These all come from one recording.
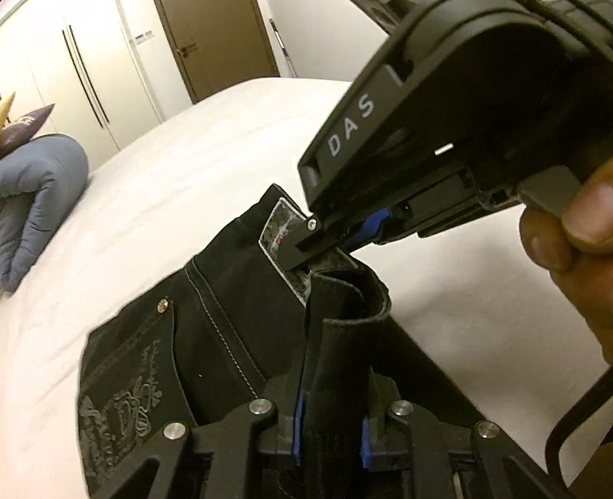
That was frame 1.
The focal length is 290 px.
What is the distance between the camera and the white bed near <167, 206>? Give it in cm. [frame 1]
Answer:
48.1 cm.
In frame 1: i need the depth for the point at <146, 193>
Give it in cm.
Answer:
55.6 cm.
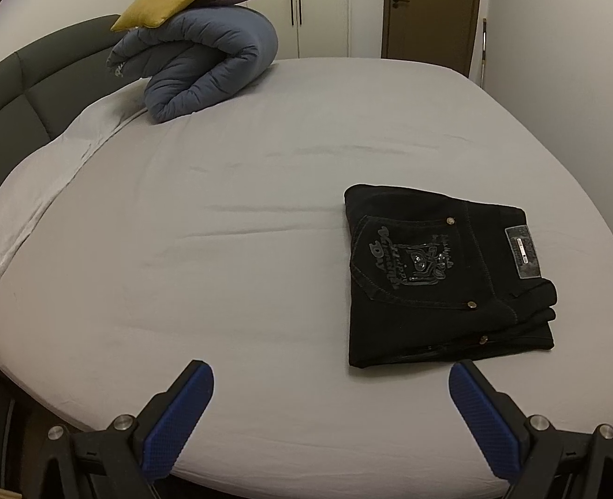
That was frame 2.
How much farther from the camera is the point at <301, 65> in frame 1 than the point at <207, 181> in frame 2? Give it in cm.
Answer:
175.8 cm.
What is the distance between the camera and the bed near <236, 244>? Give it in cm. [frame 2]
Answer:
41.3 cm.
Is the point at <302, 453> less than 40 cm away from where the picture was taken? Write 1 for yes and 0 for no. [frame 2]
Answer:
1
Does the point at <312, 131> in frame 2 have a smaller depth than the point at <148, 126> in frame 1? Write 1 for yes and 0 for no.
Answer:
1
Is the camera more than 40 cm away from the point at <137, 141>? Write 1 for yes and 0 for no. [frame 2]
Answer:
1
